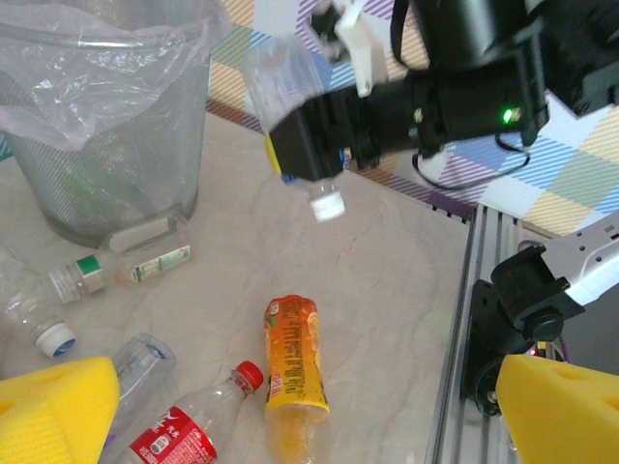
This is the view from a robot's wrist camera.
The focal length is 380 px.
To approach the orange bottle at <292, 372> from the side facing the red-labelled bottle at <184, 435>, do I come in from the right or left, in the camera view?
Options: left | right
=> left
If I put my fingers on the right side of the orange bottle at <292, 372>, from the camera's view, are they between the orange bottle at <292, 372> and the red-labelled bottle at <184, 435>?
Options: yes | no
=> no
